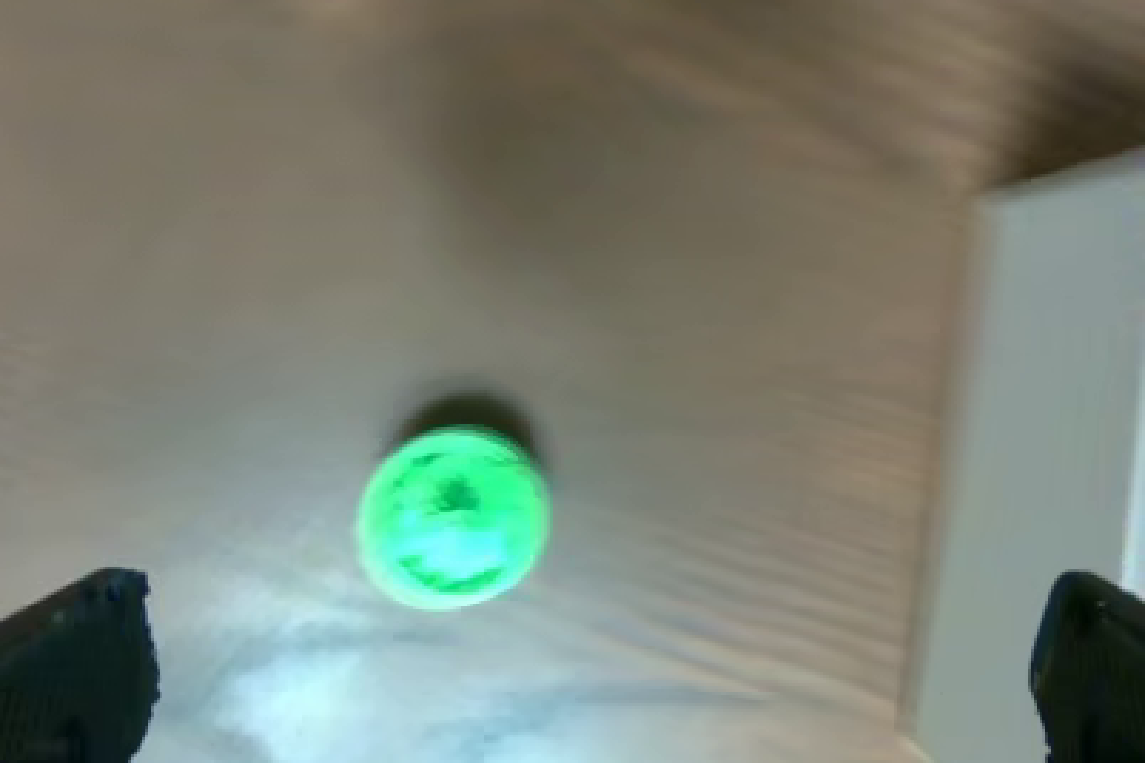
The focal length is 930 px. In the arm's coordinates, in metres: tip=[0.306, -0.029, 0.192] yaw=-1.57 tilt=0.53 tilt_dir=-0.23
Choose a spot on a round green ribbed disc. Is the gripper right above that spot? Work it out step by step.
Round green ribbed disc: pixel (457, 502)
Where the gripper would land: (497, 442)
Offset right in the image ~ -0.012 m
Offset up in the image ~ -0.018 m
Image right, in the arm's axes = (cos(yaw), sin(yaw)) = (cos(-1.57), sin(-1.57)) = (0.001, -1.000)
Image up, in the arm's axes = (-sin(yaw), cos(yaw)) = (1.000, 0.001)
Move = offset right * image right + offset up * image up = -0.012 * (0.001, -1.000) + (-0.018) * (1.000, 0.001) = (-0.018, 0.012) m
Goal = tip + move = (0.306, -0.029) + (-0.018, 0.012) = (0.288, -0.017) m
Distance to move = sqrt((-0.018)**2 + 0.012**2) = 0.022 m
Lined up (within 0.02 m)? 0.022 >= 0.02, so no
